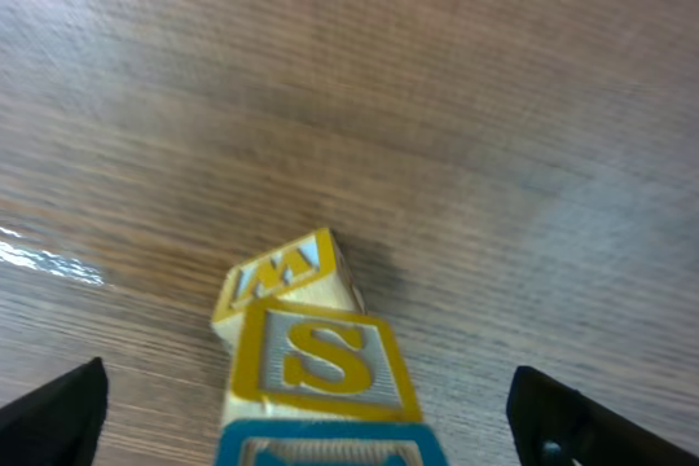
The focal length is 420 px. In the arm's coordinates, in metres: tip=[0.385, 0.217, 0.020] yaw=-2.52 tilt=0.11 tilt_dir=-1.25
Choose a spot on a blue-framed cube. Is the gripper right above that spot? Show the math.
Blue-framed cube: at (325, 445)
Where the gripper would land: (304, 319)
Error right in the image ≈ 0.002 m
Error up in the image ≈ 0.017 m (measured parallel to the ground, though from here the point appears below the landing spot)
Image right, in the arm's axes = (cos(yaw), sin(yaw)) = (cos(-2.52), sin(-2.52)) = (-0.813, -0.582)
Image up, in the arm's axes = (-sin(yaw), cos(yaw)) = (0.582, -0.813)
Move = error right × image right + error up × image up = 0.002 × (-0.813, -0.582) + 0.017 × (0.582, -0.813) = (0.008, -0.015) m
New position = tip + move = (0.385, 0.217) + (0.008, -0.015) = (0.393, 0.202) m
Length of the move = √(0.008² + (-0.015)²) = 0.017 m
Lined up (within 0.02 m)? 0.017 < 0.02, so yes
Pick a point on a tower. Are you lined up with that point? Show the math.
Tower: at (315, 363)
Where the gripper would land: (304, 319)
Error right in the image ≈ 0.001 m
Error up in the image ≈ 0.020 m (measured parallel to the ground, though from here the point appears below the landing spot)
Image right, in the arm's axes = (cos(yaw), sin(yaw)) = (cos(-2.52), sin(-2.52)) = (-0.813, -0.582)
Image up, in the arm's axes = (-sin(yaw), cos(yaw)) = (0.582, -0.813)
Move = error right × image right + error up × image up = 0.001 × (-0.813, -0.582) + 0.020 × (0.582, -0.813) = (0.011, -0.017) m
New position = tip + move = (0.385, 0.217) + (0.011, -0.017) = (0.396, 0.200) m
Length of the move = √(0.011² + (-0.017)²) = 0.02025 m
Lined up (within 0.02 m)? 0.02025 ≥ 0.02, so no
